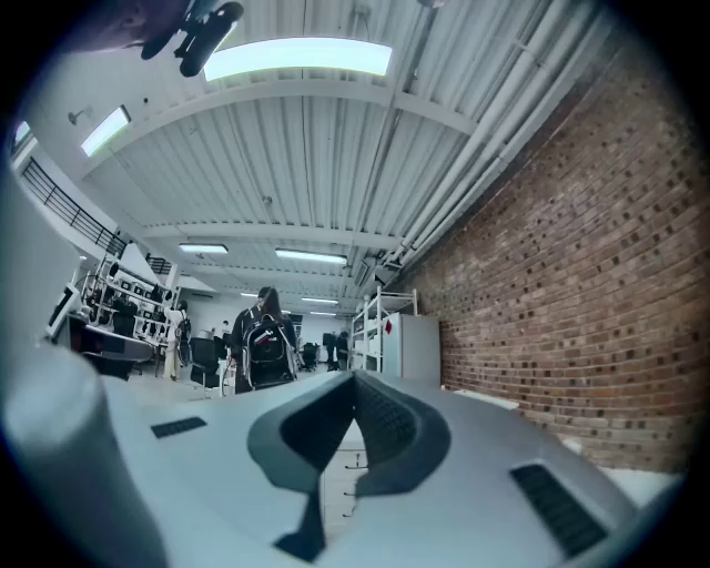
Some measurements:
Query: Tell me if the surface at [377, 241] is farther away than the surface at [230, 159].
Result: yep
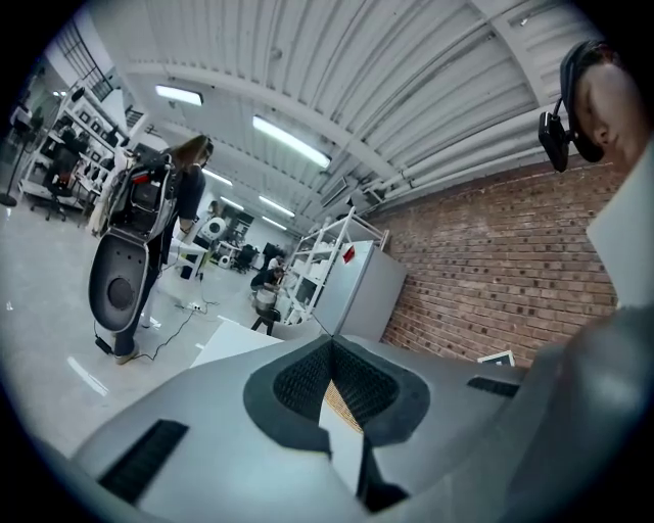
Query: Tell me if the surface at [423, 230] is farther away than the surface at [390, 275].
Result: yep
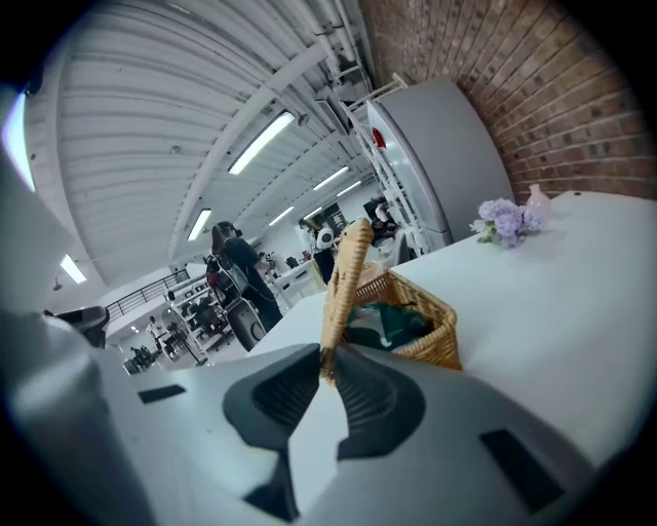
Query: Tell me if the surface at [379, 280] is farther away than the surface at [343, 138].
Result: nope
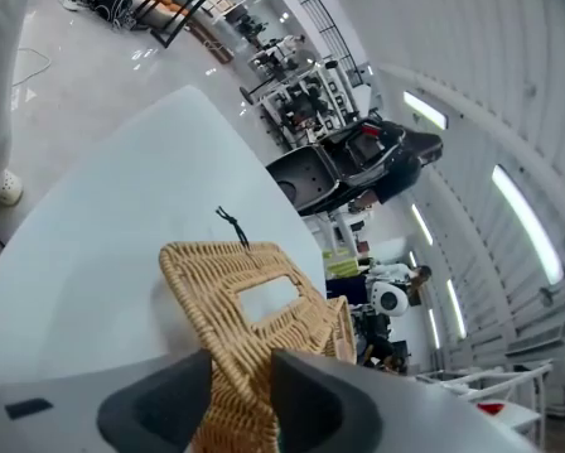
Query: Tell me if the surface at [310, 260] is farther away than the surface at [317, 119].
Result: nope
